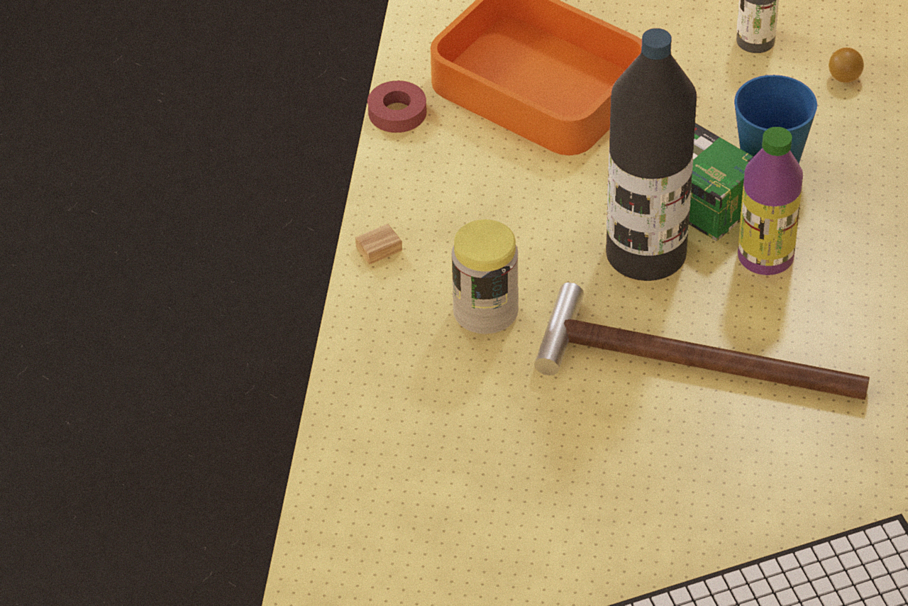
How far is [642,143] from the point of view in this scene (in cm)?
275.3

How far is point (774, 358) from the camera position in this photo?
2.79 metres

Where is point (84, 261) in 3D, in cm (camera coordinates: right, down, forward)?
(-55.6, -6.2, 405.1)

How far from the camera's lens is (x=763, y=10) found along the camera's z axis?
3.09m

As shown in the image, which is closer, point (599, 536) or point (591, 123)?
point (599, 536)

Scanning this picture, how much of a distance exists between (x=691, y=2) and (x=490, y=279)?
588 mm

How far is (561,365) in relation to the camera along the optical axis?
9.263ft

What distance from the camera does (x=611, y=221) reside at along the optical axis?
9.416 ft

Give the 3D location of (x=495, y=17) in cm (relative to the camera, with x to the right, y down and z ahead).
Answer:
(4.9, -33.7, 317.7)

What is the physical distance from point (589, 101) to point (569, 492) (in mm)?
569

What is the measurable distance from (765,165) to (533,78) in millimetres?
405

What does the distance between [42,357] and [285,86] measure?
0.66 metres

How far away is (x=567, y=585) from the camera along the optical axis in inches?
103.61

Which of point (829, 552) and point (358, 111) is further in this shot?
point (358, 111)

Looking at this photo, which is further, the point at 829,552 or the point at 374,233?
the point at 374,233

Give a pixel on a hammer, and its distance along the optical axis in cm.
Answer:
(680, 352), 280.3 cm

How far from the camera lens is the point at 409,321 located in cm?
286.9

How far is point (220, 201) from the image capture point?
4132 millimetres
